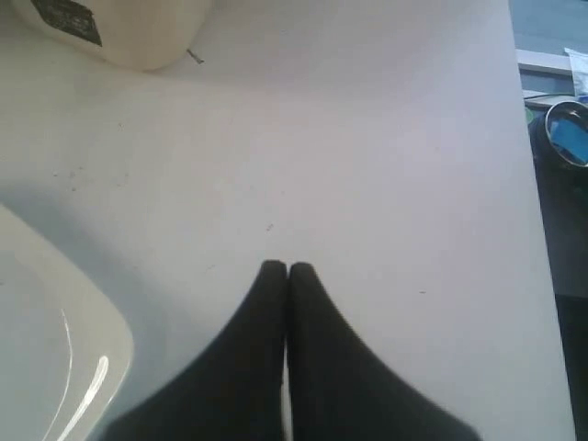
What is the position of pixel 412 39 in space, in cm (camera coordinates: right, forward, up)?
(13.4, 51.0, 18.4)

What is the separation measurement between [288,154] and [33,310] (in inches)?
9.58

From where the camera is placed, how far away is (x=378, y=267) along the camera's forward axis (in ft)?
1.288

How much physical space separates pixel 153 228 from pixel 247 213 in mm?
80

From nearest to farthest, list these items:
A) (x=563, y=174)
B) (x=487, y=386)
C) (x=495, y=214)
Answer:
(x=487, y=386) < (x=495, y=214) < (x=563, y=174)

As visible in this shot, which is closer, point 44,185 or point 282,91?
point 44,185

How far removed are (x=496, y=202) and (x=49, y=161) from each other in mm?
409

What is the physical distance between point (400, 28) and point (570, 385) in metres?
0.396

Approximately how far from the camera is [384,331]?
0.371 m

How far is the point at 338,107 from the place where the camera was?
0.459 meters

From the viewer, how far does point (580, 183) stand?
124.2 centimetres

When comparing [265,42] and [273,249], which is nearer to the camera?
[273,249]

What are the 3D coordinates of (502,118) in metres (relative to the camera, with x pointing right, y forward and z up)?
(0.220, 0.479, 0.089)

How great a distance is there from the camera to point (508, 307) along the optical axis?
394mm

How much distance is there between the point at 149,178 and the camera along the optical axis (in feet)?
1.312

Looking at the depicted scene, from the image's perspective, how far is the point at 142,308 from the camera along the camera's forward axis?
35.4 cm

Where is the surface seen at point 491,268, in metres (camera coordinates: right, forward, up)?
(0.177, 0.406, -0.058)

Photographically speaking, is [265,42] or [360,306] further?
[265,42]

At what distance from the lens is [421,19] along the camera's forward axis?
1.719ft

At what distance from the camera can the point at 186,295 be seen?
1.187 ft

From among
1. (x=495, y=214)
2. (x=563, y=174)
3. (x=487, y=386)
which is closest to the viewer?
(x=487, y=386)

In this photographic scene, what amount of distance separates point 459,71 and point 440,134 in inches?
3.57

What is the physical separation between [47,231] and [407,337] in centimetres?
30.5
